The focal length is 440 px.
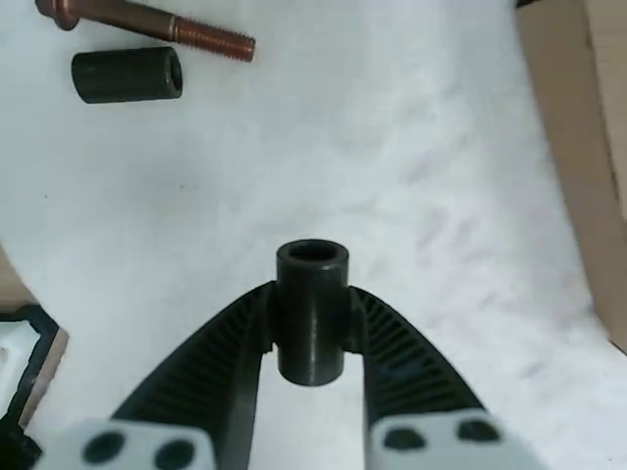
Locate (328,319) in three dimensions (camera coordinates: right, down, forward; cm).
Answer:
(0.2, 2.3, 12.1)

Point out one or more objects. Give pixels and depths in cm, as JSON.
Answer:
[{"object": "black sleeve", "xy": [311, 312], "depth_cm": 11.9}]

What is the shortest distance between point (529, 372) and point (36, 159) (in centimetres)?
23.2

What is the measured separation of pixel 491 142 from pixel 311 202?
0.075m

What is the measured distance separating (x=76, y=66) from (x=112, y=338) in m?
0.114

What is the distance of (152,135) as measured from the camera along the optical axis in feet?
0.564

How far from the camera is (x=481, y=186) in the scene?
0.592 feet

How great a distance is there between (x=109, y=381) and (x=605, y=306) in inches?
8.77

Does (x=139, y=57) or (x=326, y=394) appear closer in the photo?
(x=139, y=57)

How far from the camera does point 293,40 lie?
6.40 inches

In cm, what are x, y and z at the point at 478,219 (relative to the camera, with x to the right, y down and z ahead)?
(6.6, -0.7, 18.5)

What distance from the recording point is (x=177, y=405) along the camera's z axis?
8.6 centimetres

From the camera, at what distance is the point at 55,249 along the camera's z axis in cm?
18.5

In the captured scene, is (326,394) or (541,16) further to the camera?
(326,394)

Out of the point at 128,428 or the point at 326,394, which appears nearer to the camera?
the point at 128,428

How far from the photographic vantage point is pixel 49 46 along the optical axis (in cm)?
16.2

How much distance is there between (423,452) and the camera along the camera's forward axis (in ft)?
0.240

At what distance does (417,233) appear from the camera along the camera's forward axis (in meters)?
0.186
